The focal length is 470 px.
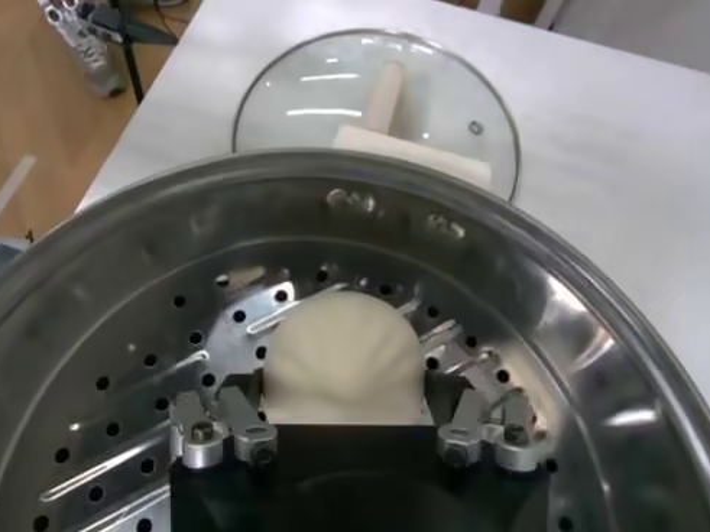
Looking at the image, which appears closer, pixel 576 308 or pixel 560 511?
pixel 576 308

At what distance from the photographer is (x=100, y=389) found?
0.225 m

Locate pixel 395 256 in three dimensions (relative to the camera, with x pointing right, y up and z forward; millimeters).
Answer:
(21, 5, 259)

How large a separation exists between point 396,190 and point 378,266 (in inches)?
2.41

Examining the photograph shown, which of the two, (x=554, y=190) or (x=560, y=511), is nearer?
(x=560, y=511)

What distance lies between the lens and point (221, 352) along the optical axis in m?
0.237

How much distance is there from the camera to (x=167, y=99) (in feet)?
1.568

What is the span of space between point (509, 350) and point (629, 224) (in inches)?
11.73

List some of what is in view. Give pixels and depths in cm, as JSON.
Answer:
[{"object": "shiny steel pot", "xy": [143, 219], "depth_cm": 19.4}]

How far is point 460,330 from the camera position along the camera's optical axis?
250 mm

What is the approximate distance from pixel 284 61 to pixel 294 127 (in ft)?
0.284

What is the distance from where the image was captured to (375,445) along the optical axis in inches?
6.04

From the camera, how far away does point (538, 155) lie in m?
0.489

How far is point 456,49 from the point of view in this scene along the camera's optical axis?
1.760ft

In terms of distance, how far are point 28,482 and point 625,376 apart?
25.9 cm

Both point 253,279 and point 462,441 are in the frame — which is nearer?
point 462,441

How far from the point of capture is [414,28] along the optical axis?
21.43 inches

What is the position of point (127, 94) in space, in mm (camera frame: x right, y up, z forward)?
(-710, 536, 1428)
